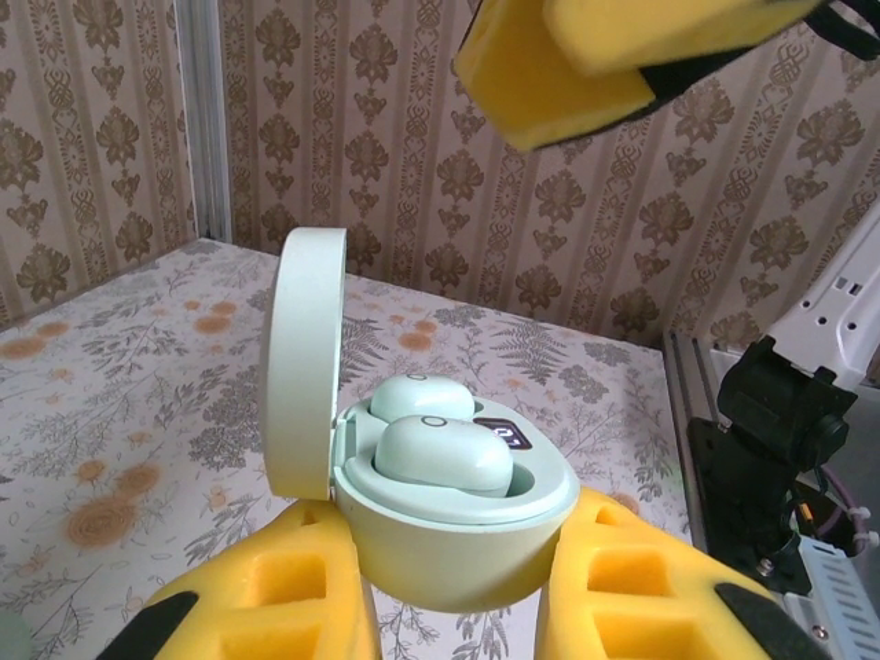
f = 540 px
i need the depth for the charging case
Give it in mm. 70mm.
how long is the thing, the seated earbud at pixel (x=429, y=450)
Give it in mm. I'd say 20mm.
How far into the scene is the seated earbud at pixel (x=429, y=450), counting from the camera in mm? Its depth is about 77mm.
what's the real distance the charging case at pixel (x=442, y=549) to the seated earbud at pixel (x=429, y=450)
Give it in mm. I get 13mm.
